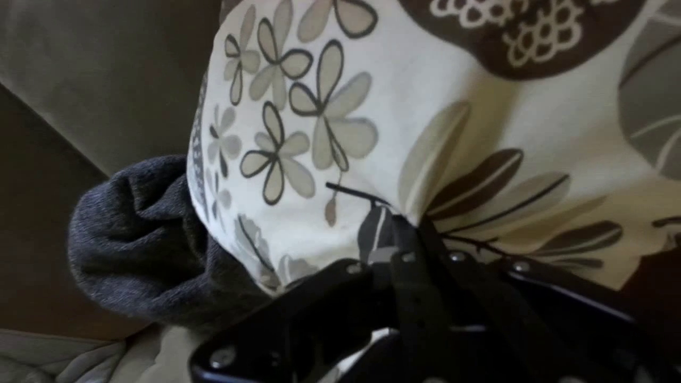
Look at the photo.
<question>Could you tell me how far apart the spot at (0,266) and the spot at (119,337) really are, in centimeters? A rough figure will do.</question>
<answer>21 cm</answer>
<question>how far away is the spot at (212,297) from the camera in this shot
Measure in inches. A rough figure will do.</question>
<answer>19 in</answer>
